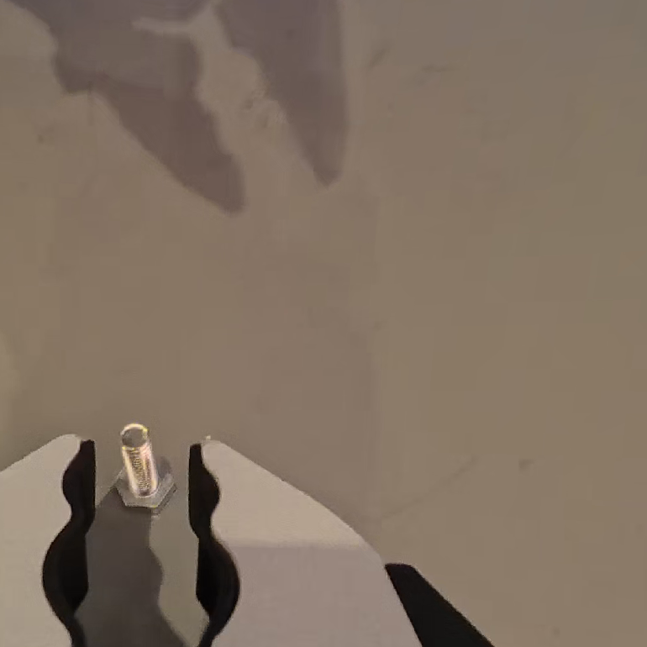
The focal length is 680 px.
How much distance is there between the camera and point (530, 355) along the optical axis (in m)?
0.216

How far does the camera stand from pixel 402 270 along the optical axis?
8.93 inches

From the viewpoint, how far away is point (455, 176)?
9.94 inches

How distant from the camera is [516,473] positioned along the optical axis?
193 mm

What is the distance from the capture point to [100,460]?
17.1cm

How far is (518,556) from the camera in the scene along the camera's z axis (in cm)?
17.9

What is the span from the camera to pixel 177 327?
20.0 cm
